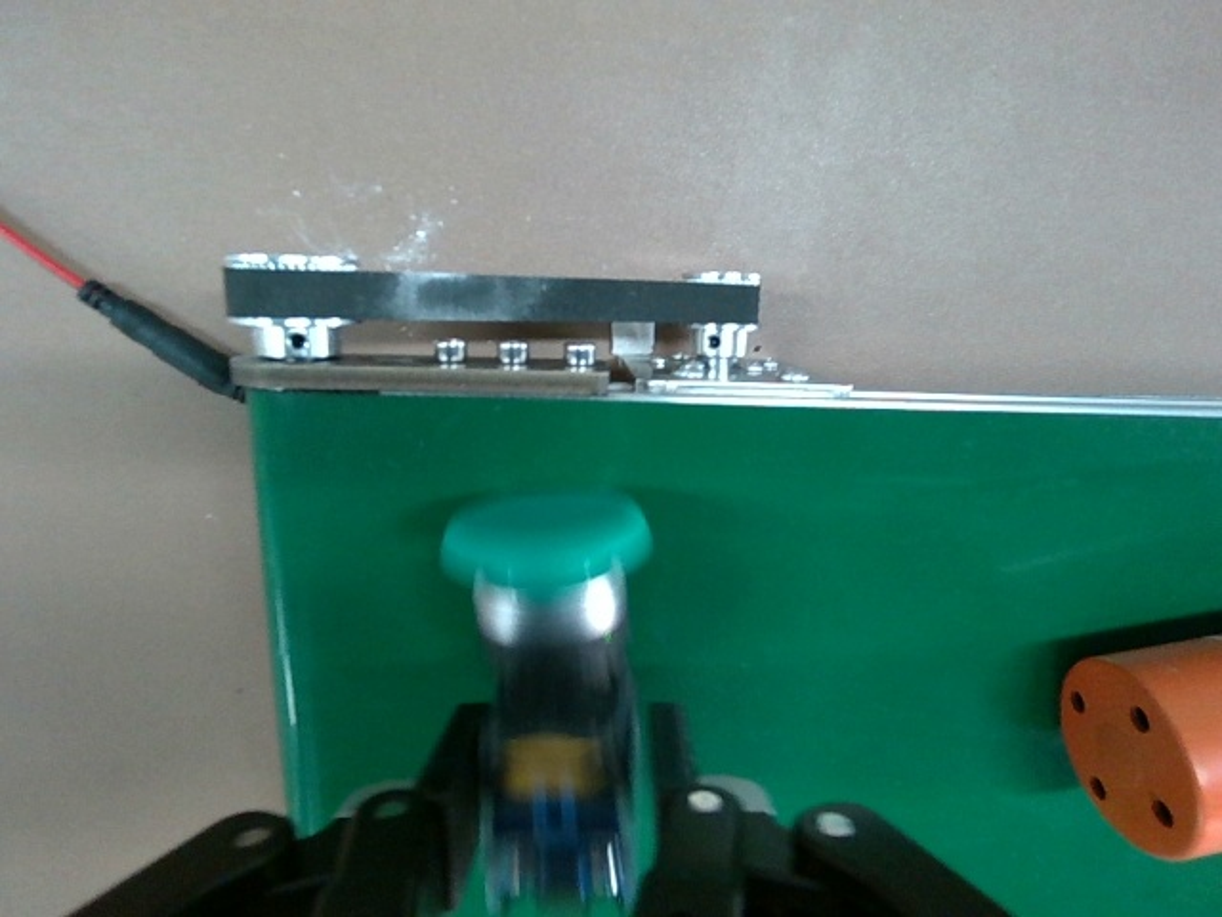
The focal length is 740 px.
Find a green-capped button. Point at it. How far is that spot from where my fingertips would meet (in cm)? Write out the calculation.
Where the fingertips would meet: at (570, 746), depth ≈ 16.4 cm
Green-capped button: at (562, 539), depth ≈ 14.5 cm
Ahead = object depth − fingertip depth = 14.5 − 16.4 = -1.9 cm
Right of the fingertips ≈ 0.0 cm
Down from the fingertips ≈ -4.8 cm
Distance = √(ahead² + right² + down²) = √((-1.9)² + 0.0² + (-4.8)²) = 5.2 cm
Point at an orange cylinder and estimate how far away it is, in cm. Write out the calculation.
Position in the image: (1142, 707)
Edges: (1140, 650), (1140, 847)
Apparent span = 847 − 650 = 197 px
Real span ≈ 4.6 cm
Distance = focal length × real span ÷ apparent span = 740 × 4.6 ÷ 197 = 17.3 cm
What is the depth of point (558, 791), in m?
0.132
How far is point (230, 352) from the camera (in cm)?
21.8
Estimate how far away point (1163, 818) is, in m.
0.169
